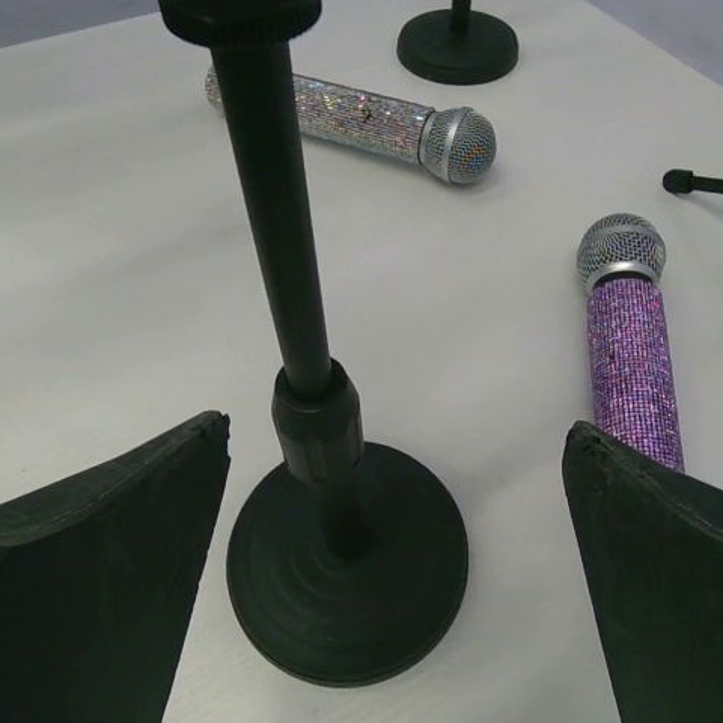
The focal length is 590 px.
If the silver glitter microphone seen at (449, 142) were in the middle of the frame, which direction, right or left, would the camera turn to put the purple microphone seen at (622, 249) there instead?
right
If x runs from the photo's left edge rightward, is the silver glitter microphone seen at (449, 142)'s x minus the purple microphone seen at (622, 249)'s x positive?
no
